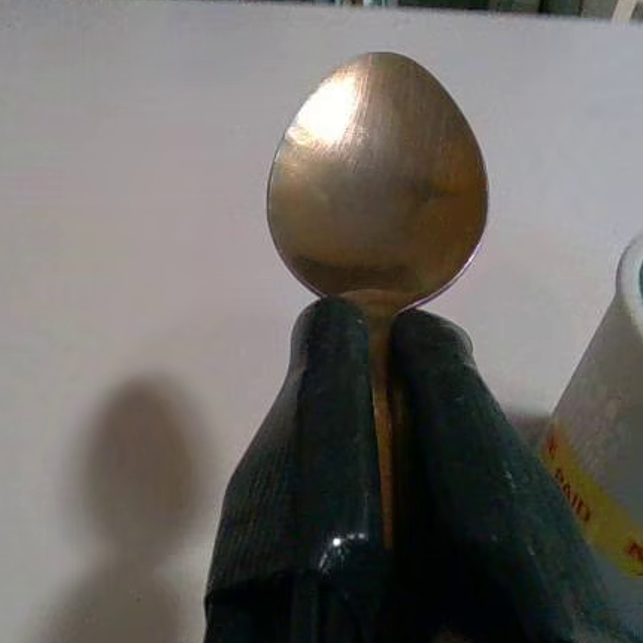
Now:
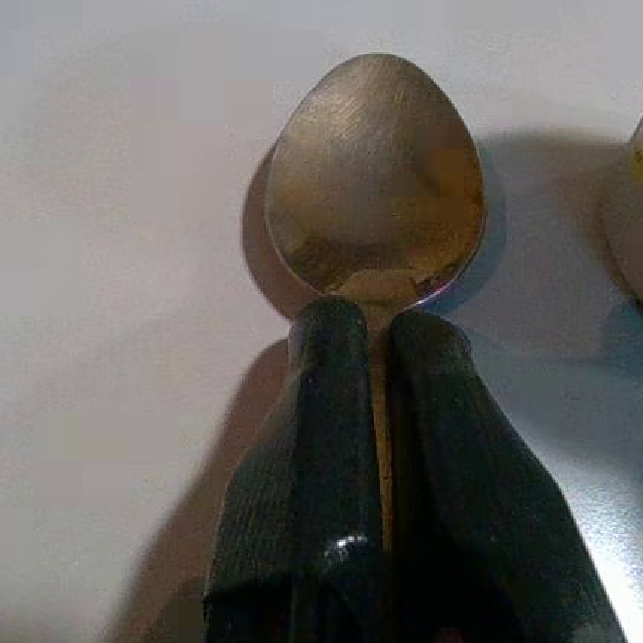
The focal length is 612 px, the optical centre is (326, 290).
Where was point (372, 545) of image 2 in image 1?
on the gripper
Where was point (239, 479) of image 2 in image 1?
on the gripper
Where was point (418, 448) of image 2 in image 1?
on the gripper
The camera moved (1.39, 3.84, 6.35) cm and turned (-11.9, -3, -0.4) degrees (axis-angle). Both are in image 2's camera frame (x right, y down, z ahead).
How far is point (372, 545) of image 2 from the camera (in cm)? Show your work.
Same point in image 1: it moves with the camera, so can't triangulate
Estimated depth ≈ 5.9 cm
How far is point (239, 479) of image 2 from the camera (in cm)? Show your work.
Same point in image 1: it moves with the camera, so can't triangulate
Estimated depth ≈ 6.7 cm
